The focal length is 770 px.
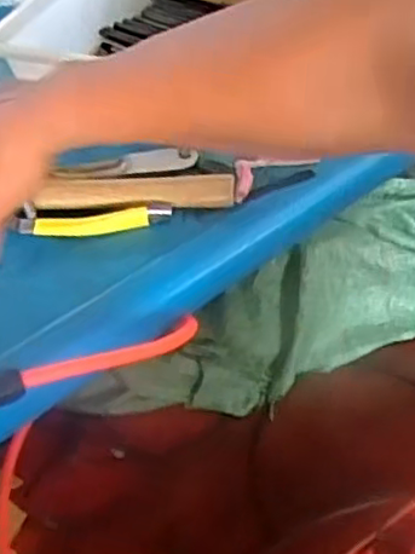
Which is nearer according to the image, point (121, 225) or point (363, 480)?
point (121, 225)

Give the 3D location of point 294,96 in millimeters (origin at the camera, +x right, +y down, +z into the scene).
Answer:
(37, -78, 334)

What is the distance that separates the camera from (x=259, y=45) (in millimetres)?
335

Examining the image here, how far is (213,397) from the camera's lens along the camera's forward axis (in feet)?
3.253

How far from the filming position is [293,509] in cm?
87.3

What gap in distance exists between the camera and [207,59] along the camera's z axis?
13.79 inches

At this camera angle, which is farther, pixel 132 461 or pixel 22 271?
pixel 132 461

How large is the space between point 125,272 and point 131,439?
50.2 cm

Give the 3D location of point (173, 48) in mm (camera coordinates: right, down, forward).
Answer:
(-16, -106, 360)

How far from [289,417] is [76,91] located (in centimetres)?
61.9

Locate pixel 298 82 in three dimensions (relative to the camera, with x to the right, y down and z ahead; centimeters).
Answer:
(3.8, -8.2, 32.9)

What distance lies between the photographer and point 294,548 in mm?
851

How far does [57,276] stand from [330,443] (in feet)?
1.708

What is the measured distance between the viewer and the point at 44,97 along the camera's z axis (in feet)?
1.347

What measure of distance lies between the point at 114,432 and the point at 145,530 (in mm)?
140

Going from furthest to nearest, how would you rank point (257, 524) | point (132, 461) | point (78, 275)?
point (132, 461) > point (257, 524) > point (78, 275)

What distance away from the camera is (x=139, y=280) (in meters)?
0.498

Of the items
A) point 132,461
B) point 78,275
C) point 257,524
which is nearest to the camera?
point 78,275

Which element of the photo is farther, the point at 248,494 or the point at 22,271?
the point at 248,494

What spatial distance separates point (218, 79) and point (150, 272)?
0.591 ft

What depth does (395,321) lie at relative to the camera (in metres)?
1.022

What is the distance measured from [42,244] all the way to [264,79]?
234mm

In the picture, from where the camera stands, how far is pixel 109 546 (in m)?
0.864
